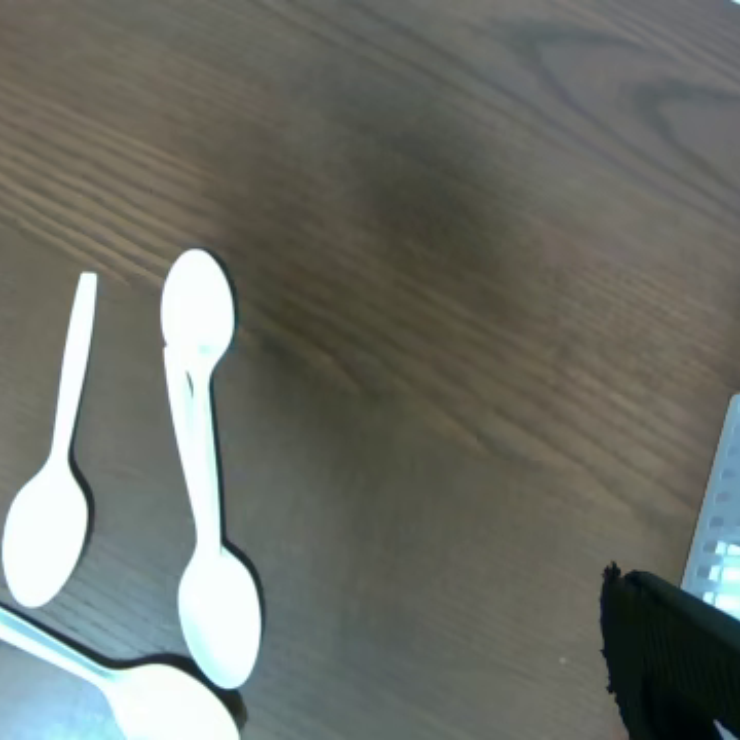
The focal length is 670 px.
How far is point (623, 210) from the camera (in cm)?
39.5
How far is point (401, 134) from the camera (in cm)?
39.5
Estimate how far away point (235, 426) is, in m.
0.347
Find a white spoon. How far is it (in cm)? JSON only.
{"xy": [218, 586], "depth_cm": 32.4}
